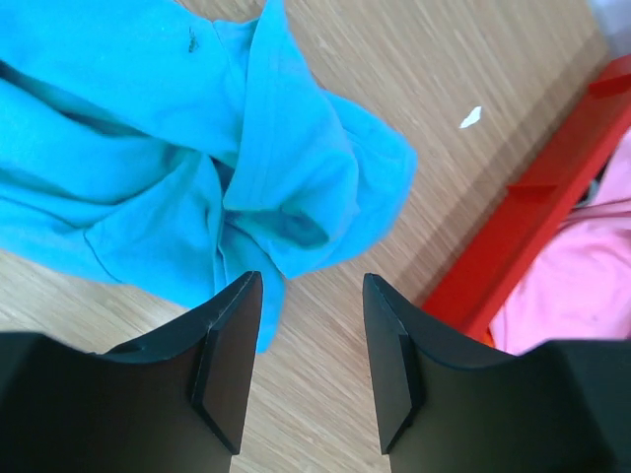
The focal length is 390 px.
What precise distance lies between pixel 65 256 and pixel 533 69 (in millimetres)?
414

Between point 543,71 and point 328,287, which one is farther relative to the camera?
point 543,71

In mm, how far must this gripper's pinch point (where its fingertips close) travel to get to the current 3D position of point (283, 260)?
107

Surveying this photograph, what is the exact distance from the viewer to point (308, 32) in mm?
276

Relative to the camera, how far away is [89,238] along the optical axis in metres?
0.20

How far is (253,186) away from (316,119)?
2.28 inches

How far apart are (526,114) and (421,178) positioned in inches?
5.43

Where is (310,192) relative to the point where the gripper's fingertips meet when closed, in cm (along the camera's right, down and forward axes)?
(-0.1, -4.0, 5.1)

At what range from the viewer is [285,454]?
0.31m

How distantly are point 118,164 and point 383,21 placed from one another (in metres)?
0.22

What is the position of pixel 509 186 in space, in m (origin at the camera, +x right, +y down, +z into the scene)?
(0.177, -0.045, 0.353)

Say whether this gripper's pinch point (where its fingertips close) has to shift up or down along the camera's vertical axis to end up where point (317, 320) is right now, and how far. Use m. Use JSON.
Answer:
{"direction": "down", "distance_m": 0.049}

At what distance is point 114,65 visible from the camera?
0.20 metres

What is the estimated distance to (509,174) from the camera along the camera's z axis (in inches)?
14.45

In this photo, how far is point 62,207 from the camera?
0.20 meters

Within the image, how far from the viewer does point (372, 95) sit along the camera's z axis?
0.30m

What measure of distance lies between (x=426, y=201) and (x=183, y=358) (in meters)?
0.29

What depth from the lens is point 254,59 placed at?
22.9 centimetres

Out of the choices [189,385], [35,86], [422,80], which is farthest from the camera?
[422,80]

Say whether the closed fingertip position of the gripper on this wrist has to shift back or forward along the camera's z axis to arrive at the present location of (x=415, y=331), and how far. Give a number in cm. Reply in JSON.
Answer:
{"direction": "back", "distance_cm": 6.1}

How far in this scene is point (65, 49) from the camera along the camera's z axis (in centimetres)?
19.2

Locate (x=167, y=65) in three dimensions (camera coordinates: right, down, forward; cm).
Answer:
(-8.2, -9.4, 21.0)

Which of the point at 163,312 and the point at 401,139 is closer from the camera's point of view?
the point at 163,312

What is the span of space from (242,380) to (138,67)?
0.579ft

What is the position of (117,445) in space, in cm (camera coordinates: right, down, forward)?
(-2.7, 2.8, 5.1)

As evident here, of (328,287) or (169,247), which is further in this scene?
(328,287)

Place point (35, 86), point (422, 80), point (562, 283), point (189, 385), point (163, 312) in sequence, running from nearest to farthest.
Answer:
1. point (189, 385)
2. point (35, 86)
3. point (163, 312)
4. point (422, 80)
5. point (562, 283)
